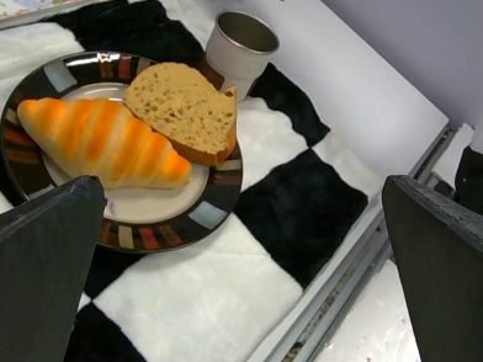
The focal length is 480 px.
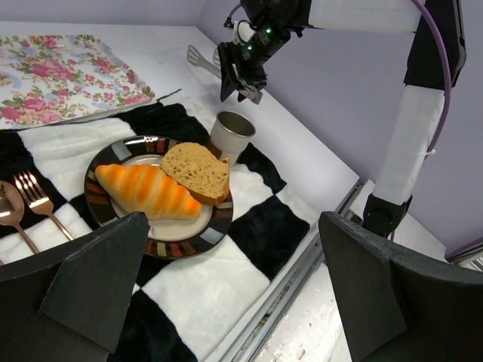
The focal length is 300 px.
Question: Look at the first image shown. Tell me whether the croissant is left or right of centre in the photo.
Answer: left

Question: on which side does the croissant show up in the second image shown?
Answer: left

